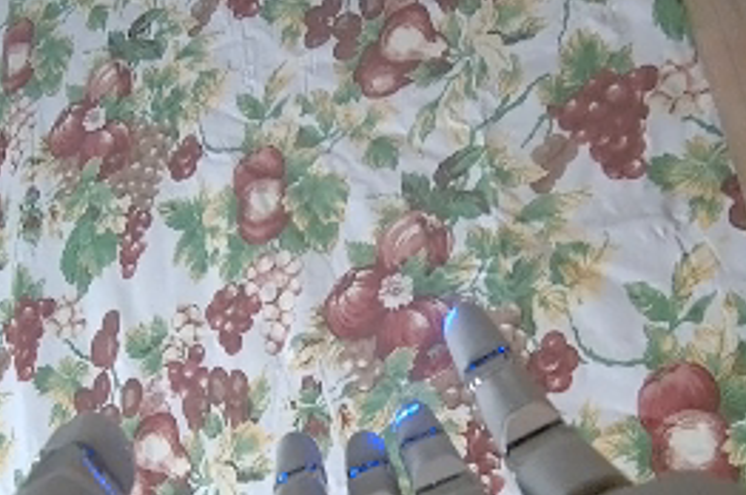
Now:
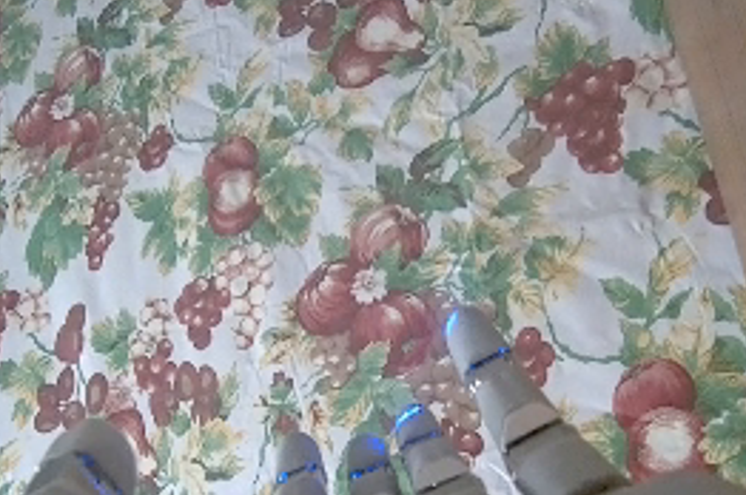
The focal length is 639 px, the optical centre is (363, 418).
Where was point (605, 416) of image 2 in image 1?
[629, 419]
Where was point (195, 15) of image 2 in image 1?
[222, 27]
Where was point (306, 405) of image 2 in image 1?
[334, 408]
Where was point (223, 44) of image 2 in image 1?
[250, 55]
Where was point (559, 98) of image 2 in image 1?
[582, 105]
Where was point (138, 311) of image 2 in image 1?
[170, 317]
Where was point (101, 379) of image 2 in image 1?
[135, 384]
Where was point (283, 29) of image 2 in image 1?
[308, 41]
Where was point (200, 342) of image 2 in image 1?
[231, 348]
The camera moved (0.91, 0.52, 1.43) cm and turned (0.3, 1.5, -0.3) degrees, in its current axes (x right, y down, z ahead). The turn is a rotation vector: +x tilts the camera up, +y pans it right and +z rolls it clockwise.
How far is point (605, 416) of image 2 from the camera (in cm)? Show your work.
Match in image 1: (629, 419)
Lens distortion: small
Corrected for the turn = (629, 419) rotated by (-0.3, -1.5, 0.3) degrees = (610, 424)
Parallax in y = 424 − 416 = 8 px, too small to triangulate
Depth ≈ 45.8 cm
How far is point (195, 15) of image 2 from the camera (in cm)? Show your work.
Match in image 1: (222, 27)
Lens distortion: small, but non-square pixels can throw off triangulation
Depth ≈ 65.2 cm
